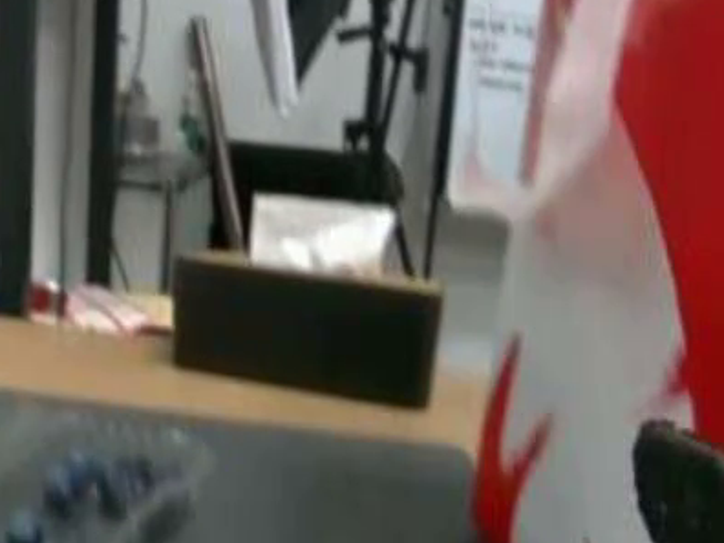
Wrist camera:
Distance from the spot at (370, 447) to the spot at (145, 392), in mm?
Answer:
Around 186 millimeters.
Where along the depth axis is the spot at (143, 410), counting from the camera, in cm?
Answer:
That's 65.3 centimeters.
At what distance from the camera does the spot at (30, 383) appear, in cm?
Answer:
Roughly 67.2 centimeters from the viewpoint.
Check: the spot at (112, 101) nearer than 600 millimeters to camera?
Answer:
Nope.
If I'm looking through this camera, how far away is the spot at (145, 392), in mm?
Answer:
About 694 millimeters.
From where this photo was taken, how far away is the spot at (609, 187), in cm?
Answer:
Around 36.0 centimeters.
